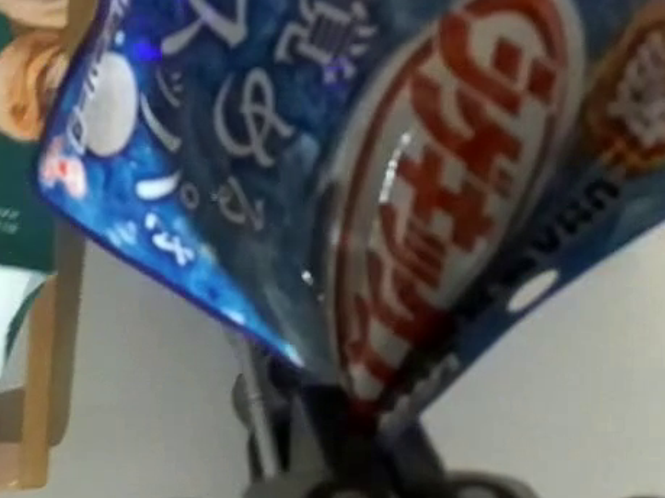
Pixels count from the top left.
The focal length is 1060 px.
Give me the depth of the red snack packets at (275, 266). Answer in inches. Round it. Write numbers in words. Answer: red snack packets not found
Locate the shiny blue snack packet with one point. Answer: (249, 109)
